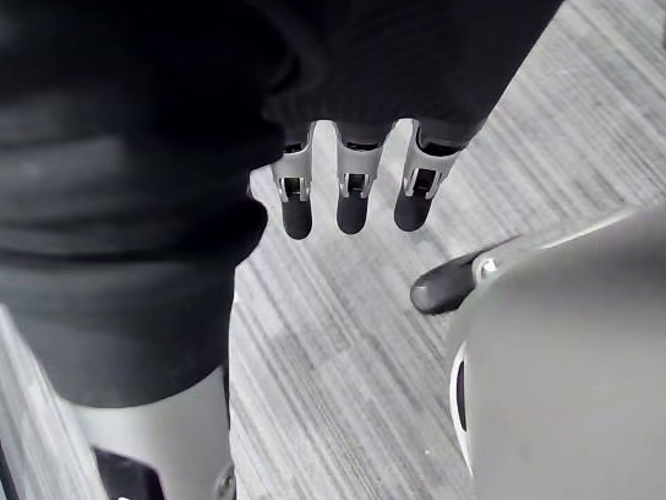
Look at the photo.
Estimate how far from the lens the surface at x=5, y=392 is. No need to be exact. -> It's 80 cm away.
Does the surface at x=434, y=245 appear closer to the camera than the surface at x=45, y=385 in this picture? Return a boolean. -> true
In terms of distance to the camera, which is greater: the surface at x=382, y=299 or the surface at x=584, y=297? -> That's the surface at x=382, y=299.
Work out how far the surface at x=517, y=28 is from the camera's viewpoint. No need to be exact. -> 7 cm from the camera.
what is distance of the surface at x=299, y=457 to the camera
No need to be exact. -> That's 58 cm.
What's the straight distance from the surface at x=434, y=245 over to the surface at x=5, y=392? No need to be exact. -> That's roughly 98 cm.
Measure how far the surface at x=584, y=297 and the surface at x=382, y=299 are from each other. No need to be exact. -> ~45 cm
